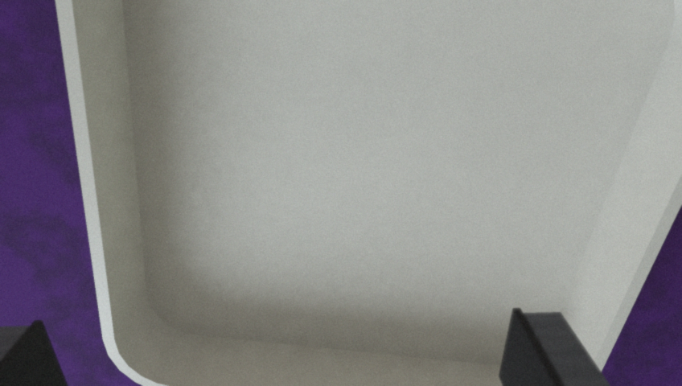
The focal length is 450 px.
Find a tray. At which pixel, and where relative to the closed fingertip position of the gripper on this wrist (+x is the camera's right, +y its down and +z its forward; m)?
(367, 180), offset (0.023, -0.036, 0.099)

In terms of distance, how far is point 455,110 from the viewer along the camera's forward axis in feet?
0.577

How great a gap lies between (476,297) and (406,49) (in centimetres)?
11.9

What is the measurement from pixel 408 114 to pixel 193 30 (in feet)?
0.282

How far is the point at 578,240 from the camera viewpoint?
199 millimetres

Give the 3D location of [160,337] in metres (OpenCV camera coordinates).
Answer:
(-0.086, 0.068, 0.215)

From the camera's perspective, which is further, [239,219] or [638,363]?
[638,363]

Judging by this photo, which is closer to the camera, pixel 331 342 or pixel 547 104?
pixel 547 104

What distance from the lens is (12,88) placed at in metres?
0.179

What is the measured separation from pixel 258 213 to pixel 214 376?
0.077 metres

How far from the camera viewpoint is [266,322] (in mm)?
222

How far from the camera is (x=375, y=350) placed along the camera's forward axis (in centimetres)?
22.8

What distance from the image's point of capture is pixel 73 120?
5.80 inches

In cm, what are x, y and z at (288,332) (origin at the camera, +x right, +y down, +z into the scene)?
(-2.6, 6.9, 22.4)

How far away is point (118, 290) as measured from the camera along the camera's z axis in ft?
0.607

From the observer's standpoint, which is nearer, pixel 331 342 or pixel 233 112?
pixel 233 112

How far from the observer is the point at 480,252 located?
0.203 meters

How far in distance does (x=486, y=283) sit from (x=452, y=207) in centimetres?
4.4
